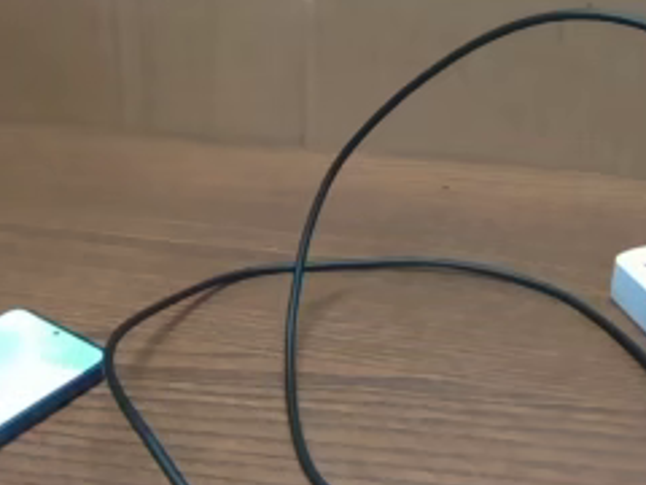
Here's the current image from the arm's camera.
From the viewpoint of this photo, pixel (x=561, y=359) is four hundred twenty-seven millimetres away.
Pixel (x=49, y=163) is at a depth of six hundred thirty-six millimetres.
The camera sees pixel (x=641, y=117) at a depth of five hundred ninety millimetres.
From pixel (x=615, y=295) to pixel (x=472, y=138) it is two hundred millimetres.
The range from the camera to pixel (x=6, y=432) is three hundred seventy-seven millimetres.
